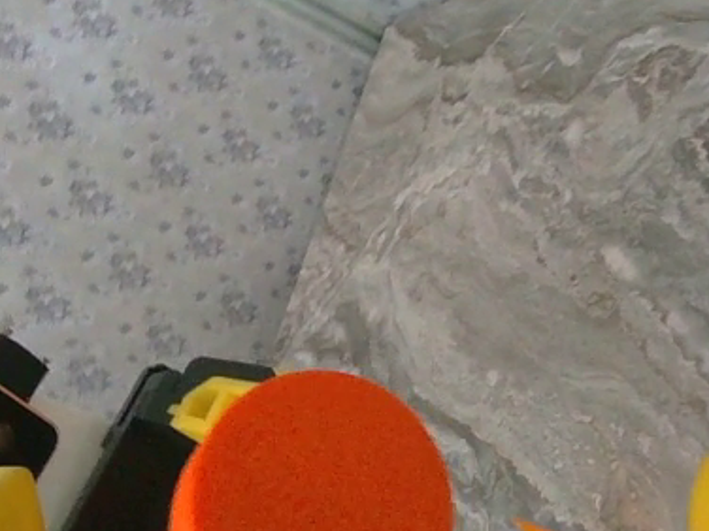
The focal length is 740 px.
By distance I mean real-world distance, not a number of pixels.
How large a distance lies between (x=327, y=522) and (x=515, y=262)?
387mm

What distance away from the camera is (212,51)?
0.809 metres

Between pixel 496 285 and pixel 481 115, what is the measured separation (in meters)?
0.162

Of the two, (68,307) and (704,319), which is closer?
(704,319)

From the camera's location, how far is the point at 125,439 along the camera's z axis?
0.251 metres

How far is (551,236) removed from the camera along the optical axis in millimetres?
477

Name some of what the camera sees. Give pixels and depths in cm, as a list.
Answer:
- round orange cap (312,509): 13.2 cm

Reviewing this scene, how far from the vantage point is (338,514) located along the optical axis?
0.436 ft

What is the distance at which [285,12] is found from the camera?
84.0 centimetres

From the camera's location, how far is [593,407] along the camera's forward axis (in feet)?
1.323

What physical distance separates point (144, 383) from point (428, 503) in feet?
0.532

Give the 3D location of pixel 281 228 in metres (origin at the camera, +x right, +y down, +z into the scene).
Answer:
(-0.085, -0.044, 0.861)

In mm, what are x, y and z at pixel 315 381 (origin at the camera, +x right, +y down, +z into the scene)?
(-7, 22, 142)

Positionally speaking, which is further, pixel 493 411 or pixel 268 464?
pixel 493 411

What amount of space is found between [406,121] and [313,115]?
0.193 meters

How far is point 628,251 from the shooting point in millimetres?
417

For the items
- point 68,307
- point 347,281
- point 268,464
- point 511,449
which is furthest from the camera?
point 68,307

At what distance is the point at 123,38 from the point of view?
766mm
